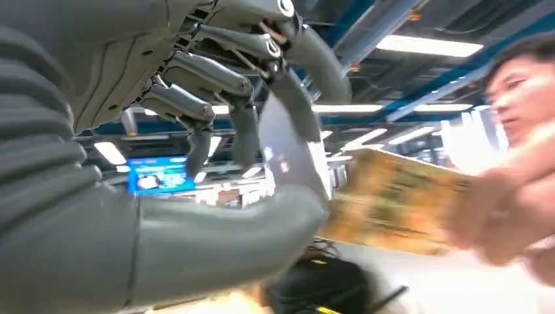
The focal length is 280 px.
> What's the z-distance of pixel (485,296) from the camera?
Its depth is about 40.4 cm.
